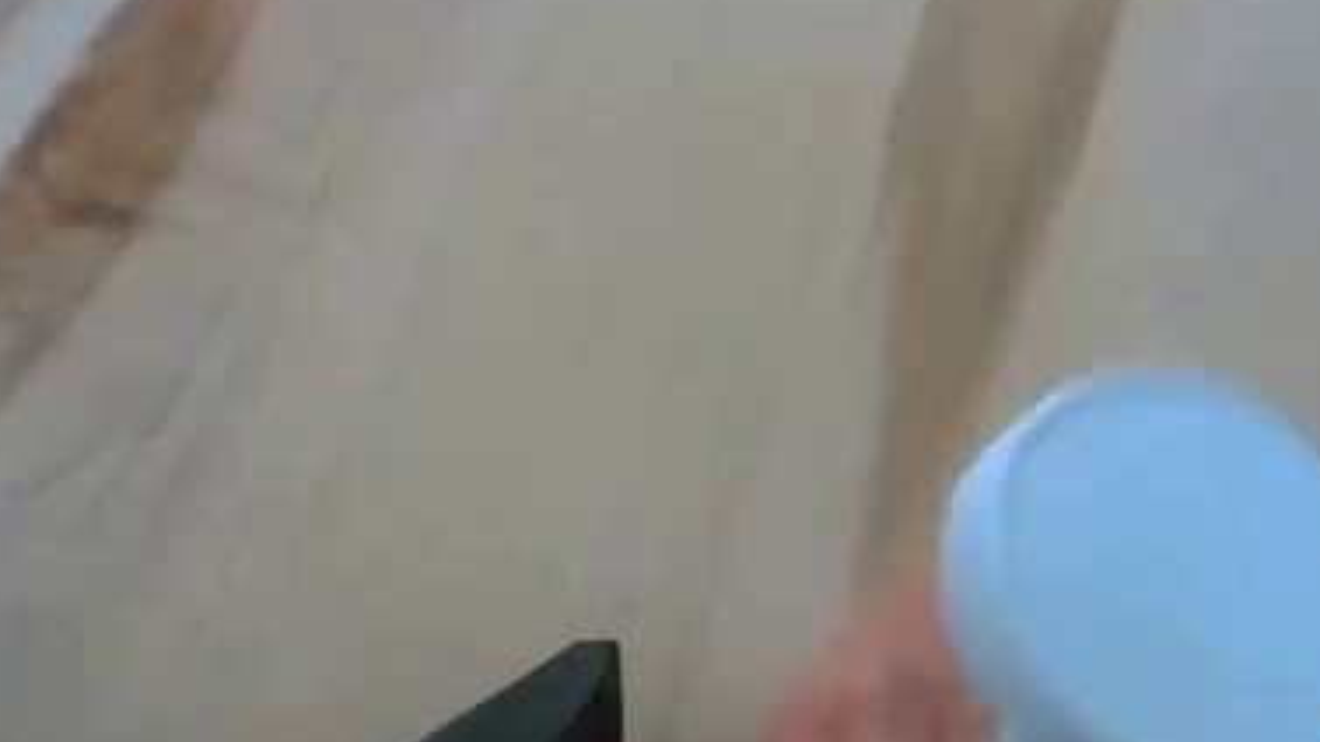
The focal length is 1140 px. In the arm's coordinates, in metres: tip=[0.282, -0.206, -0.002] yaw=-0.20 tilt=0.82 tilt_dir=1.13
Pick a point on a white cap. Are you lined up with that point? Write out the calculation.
White cap: pixel (1171, 722)
Going straight down, the gripper lands at: (841, 721)
Error right in the image ≈ -0.001 m
Error up in the image ≈ -0.015 m
Image right, in the arm's axes = (cos(yaw), sin(yaw)) = (cos(-0.20), sin(-0.20)) = (0.980, -0.199)
Image up, in the arm's axes = (-sin(yaw), cos(yaw)) = (0.199, 0.980)
Move = error right * image right + error up * image up = -0.001 * (0.980, -0.199) + (-0.015) * (0.199, 0.980) = (-0.004, -0.015) m
Goal = tip + move = (0.282, -0.206) + (-0.004, -0.015) = (0.278, -0.221) m
Distance to move = sqrt((-0.004)^2 + (-0.015)^2) = 0.016 m
Lined up (within 0.02 m)? 0.016 < 0.02, so yes
